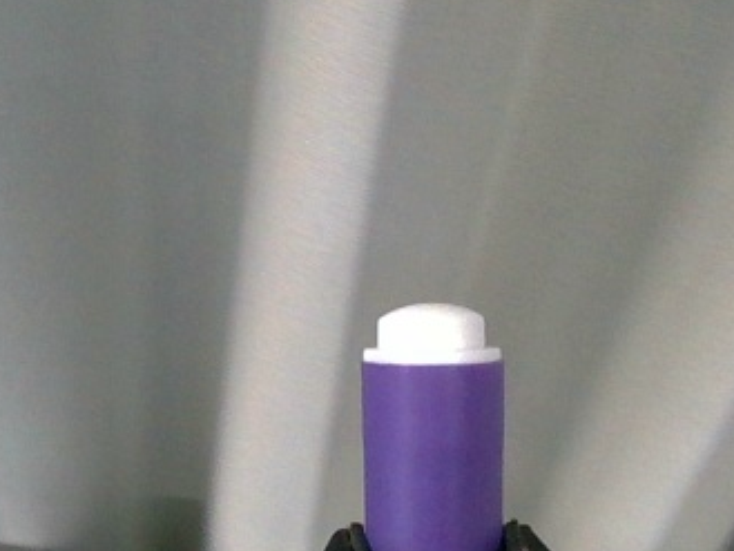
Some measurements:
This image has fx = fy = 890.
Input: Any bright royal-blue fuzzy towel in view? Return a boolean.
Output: False
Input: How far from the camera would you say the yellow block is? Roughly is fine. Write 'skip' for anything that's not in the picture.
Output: skip
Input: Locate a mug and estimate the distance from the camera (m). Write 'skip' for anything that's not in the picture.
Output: skip
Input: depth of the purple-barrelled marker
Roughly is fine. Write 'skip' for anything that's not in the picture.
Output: 0.09 m
